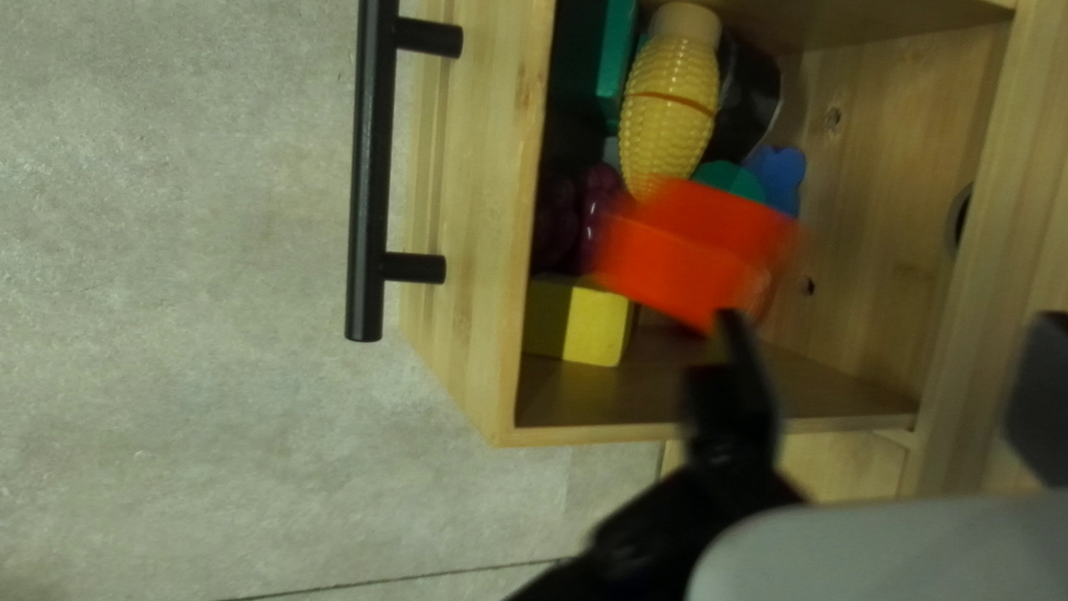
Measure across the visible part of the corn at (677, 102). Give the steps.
True size ≈ 3.8 cm
Endpoints: (624, 92), (717, 111)
Size in pixels = √((717 − 624)² + (111 − 92)²) = 95 px
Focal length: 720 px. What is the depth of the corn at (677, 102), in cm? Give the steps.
Distance = focal length × true size / size in pixels = 720 × 3.8 / 95 = 28.8 cm
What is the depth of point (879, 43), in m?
0.307
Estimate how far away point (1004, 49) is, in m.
0.250
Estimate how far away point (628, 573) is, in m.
0.098
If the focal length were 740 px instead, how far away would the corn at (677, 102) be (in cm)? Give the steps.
Distance = focal length × true size / size in pixels = 740 × 3.8 / 95 = 29.6 cm
